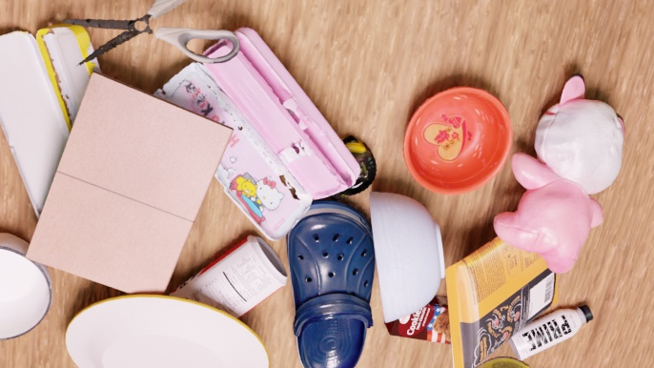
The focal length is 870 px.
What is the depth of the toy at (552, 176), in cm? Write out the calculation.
Edge pixels: (611, 106), (517, 248)
Actual size: about 20.0 cm
Size in pixels = sqrt((611 - 517)^2 + (248 - 106)^2) = 170 px
Depth = focal length * actual size / size in pixels = 870 * 20.0 / 170 = 102.4 cm
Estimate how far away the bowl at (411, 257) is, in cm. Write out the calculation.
Edge pixels: (388, 192), (404, 317)
Actual size: about 14.3 cm
Size in pixels = sqrt((404 - 388)^2 + (317 - 192)^2) = 126 px
Depth = focal length * actual size / size in pixels = 870 * 14.3 / 126 = 98.7 cm
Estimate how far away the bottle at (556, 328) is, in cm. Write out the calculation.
Edge pixels: (512, 349), (591, 310)
Actual size: about 11.8 cm
Size in pixels = sqrt((591 - 512)^2 + (349 - 310)^2) = 88 px
Depth = focal length * actual size / size in pixels = 870 * 11.8 / 88 = 116.7 cm
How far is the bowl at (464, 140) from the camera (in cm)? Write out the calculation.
Edge pixels: (403, 140), (512, 140)
Actual size: about 12.5 cm
Size in pixels = 512 - 403 = 109 px
Depth = focal length * actual size / size in pixels = 870 * 12.5 / 109 = 99.8 cm
